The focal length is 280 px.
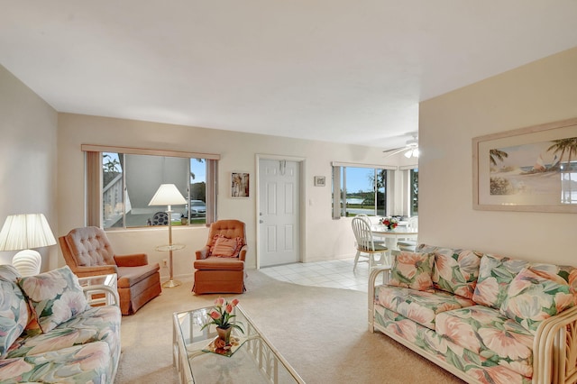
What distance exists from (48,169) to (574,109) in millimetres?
5242

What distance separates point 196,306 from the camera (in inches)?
128

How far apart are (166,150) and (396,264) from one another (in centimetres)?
352

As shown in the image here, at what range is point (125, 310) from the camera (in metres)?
2.99

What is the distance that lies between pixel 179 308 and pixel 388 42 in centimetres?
334

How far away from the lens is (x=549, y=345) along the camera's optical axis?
1.50 m

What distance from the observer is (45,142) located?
10.7 ft

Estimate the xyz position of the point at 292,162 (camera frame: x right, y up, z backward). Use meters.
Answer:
(0.08, 0.58, -5.50)

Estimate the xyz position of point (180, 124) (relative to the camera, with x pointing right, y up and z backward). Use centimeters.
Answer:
(-168, 105, -432)

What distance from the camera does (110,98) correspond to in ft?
10.4

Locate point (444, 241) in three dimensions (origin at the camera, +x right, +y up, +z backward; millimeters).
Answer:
(1706, -536, -3023)

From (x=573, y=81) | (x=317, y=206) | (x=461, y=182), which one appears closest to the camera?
(x=573, y=81)

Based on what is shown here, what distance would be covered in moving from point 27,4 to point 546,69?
368 centimetres

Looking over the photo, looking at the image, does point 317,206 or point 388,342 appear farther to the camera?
point 317,206

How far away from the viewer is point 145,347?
239 centimetres

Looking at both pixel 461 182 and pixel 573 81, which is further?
pixel 461 182

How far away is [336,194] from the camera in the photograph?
5.87 meters

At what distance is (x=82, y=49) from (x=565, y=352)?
3824 mm

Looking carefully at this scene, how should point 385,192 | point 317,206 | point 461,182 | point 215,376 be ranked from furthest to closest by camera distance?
point 385,192
point 317,206
point 461,182
point 215,376

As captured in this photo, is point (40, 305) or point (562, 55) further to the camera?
point (562, 55)

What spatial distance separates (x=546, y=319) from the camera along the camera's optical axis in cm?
162

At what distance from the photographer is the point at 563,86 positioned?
7.08 feet

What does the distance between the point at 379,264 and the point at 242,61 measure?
4.03 metres
